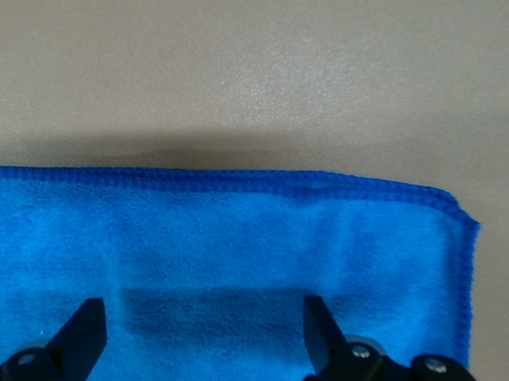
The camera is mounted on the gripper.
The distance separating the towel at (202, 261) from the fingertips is 26mm.
